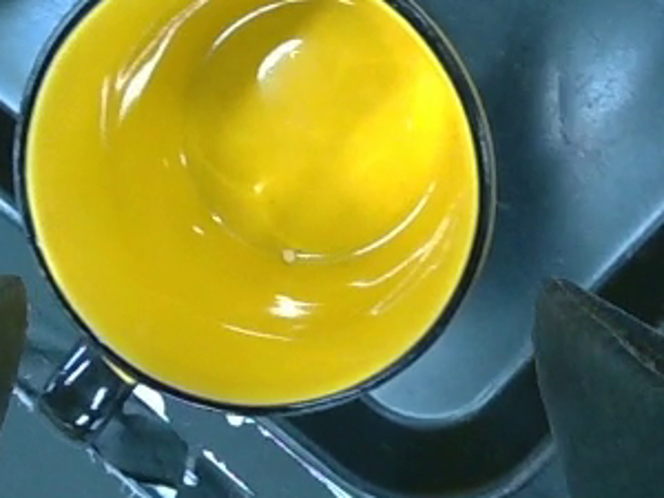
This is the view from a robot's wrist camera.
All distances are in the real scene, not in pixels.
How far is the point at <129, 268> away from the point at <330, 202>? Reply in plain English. It's about 5.7 centimetres.
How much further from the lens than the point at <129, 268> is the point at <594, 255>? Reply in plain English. I'd say 4.0 centimetres.
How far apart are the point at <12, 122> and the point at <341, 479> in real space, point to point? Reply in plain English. Estimated: 13.6 centimetres.
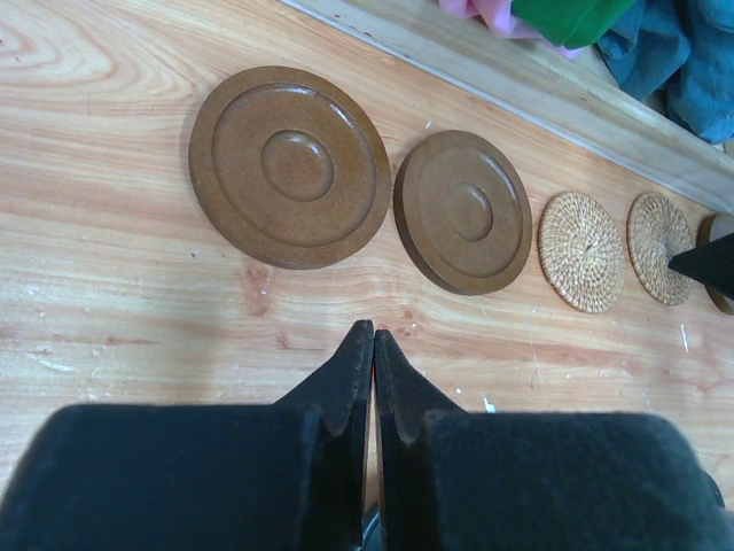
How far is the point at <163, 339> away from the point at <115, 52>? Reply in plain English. It's about 13.7 centimetres.
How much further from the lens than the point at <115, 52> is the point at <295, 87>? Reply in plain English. I'd say 3.3 centimetres.
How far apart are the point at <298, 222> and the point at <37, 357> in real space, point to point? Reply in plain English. Estimated: 12.6 centimetres.
